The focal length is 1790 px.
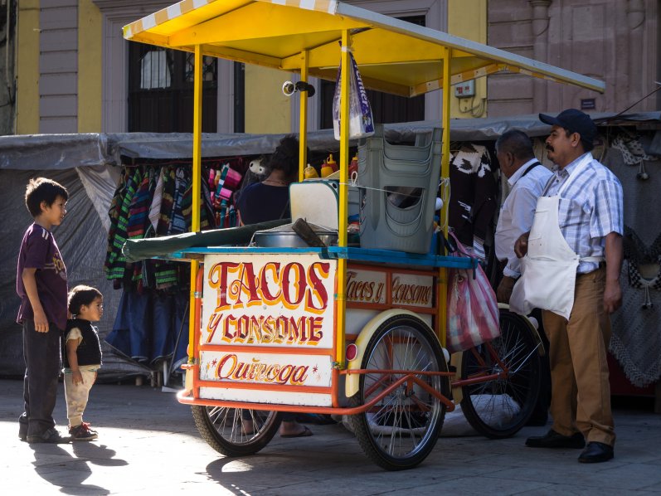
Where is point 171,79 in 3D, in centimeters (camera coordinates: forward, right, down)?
(2415, -215, -228)

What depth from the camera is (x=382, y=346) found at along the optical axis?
919 cm

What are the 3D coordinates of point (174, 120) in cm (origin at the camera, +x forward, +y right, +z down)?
(2407, -210, -171)

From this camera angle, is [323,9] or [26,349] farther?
[26,349]

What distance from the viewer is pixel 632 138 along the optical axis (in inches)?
511

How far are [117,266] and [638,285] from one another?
464 cm

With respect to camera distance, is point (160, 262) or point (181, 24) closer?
point (181, 24)

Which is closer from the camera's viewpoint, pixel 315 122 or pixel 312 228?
pixel 312 228

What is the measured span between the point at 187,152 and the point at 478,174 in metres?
2.62

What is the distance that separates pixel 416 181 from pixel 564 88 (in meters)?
10.6

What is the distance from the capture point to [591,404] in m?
9.50

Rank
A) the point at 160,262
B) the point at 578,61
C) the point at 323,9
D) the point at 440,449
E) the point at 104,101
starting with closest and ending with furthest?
the point at 323,9
the point at 440,449
the point at 160,262
the point at 578,61
the point at 104,101

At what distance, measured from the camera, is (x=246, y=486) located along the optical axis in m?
8.31

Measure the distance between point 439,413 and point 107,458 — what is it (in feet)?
5.94

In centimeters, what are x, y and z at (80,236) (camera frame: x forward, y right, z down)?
(1632, -228, -10)

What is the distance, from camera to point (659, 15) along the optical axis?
19.3 meters

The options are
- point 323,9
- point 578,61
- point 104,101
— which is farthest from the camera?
point 104,101

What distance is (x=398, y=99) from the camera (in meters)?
21.6

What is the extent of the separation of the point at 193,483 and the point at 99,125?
53.7 ft

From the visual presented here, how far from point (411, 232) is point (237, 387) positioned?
1.20 m

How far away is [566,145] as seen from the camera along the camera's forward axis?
9.94m

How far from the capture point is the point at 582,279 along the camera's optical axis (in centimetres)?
968

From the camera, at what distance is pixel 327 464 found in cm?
931
